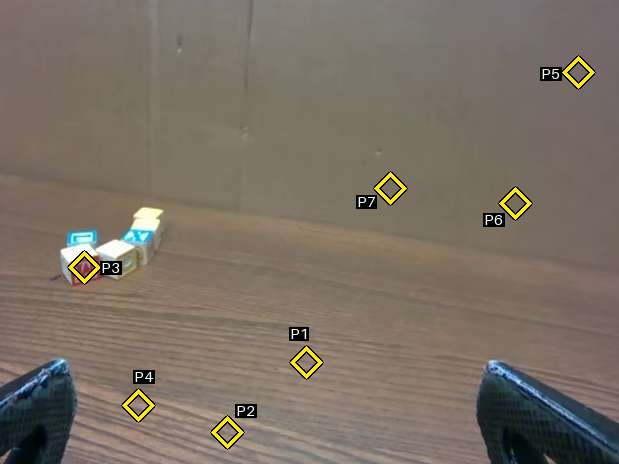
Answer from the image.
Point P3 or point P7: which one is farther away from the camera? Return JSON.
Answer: {"value": "point P7"}
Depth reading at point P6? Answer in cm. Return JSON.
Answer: {"value_cm": 59.2}
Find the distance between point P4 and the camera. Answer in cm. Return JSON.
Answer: {"value_cm": 29.9}
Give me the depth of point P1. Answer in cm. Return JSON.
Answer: {"value_cm": 36.5}
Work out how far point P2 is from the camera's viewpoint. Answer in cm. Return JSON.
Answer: {"value_cm": 29.1}
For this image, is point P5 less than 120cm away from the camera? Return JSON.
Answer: {"value": true}
